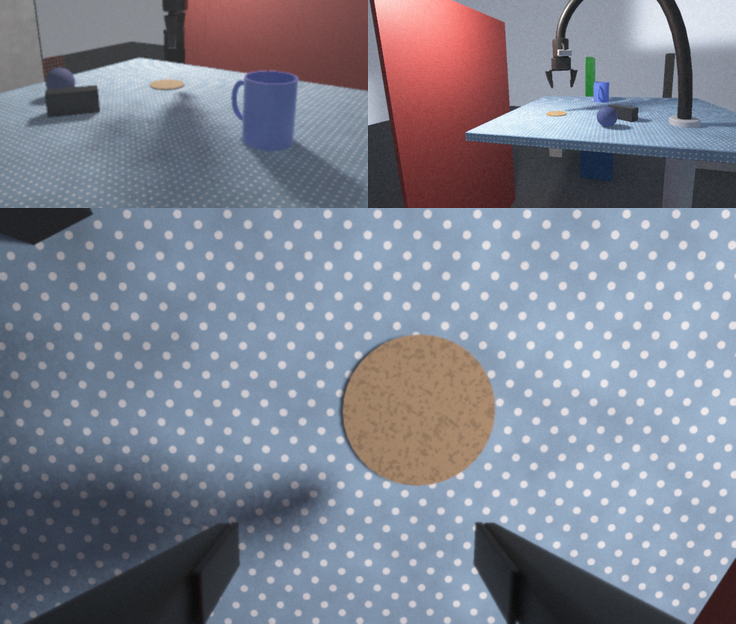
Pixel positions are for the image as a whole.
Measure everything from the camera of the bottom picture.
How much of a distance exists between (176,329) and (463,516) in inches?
8.17

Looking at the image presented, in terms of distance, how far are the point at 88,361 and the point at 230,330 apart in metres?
0.087

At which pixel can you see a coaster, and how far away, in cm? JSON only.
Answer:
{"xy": [419, 410], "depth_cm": 24.0}

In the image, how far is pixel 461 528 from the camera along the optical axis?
0.254m

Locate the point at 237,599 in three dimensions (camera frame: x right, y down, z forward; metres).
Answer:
(-0.084, 0.118, 0.259)

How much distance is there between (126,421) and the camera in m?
0.244

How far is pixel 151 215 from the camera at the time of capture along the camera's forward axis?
22.9 cm

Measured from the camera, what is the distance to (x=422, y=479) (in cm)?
24.5

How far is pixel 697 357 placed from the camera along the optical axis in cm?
24.1

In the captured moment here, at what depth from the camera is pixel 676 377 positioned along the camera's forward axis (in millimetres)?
242

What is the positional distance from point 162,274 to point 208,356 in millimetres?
53

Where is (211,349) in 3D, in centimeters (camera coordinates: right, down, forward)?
(-9.3, -3.9, 23.8)

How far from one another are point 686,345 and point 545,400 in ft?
0.290

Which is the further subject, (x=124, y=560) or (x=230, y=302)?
(x=124, y=560)

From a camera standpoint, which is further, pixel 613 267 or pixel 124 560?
pixel 124 560

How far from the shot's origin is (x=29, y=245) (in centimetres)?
23.0

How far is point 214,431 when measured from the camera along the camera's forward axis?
24.5cm
